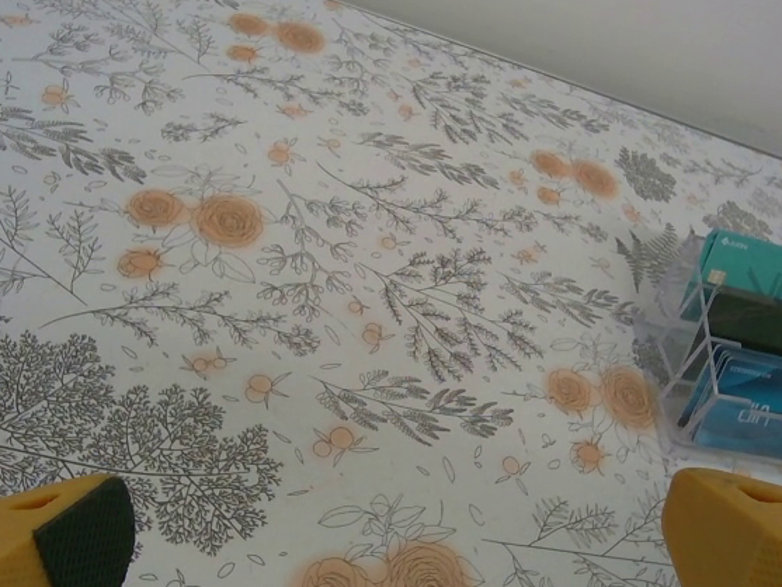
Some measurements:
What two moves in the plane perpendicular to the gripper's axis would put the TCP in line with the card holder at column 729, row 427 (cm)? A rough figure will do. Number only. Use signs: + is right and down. 19, 13
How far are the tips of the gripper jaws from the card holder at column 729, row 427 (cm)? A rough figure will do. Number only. 30
